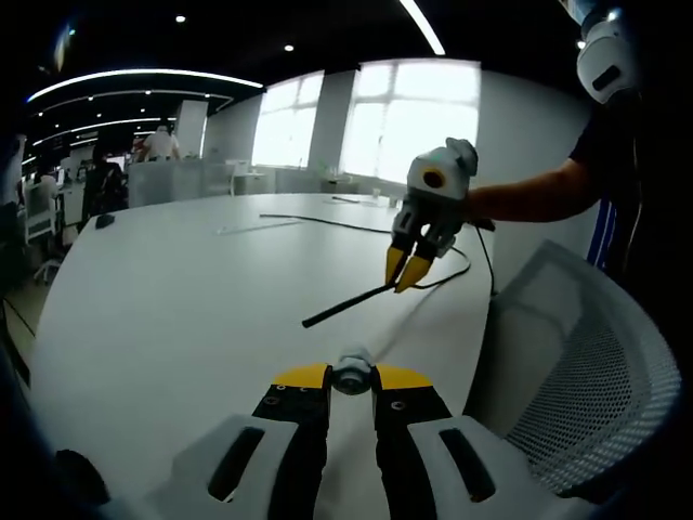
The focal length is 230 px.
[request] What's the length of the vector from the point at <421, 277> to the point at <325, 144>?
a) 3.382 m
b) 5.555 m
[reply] a)
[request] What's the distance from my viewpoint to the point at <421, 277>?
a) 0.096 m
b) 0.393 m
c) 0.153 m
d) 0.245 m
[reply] d)
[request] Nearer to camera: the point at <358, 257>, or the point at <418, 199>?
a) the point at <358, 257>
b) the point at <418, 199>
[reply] b)
